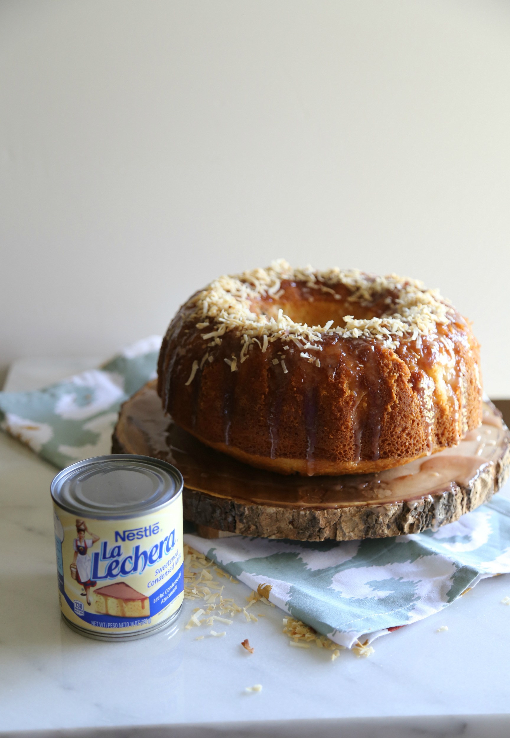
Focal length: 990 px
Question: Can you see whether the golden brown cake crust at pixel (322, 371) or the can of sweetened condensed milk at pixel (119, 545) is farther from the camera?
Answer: The golden brown cake crust

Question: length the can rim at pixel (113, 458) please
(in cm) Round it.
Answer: 8 cm

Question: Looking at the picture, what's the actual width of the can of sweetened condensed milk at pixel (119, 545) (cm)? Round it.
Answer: 7 cm

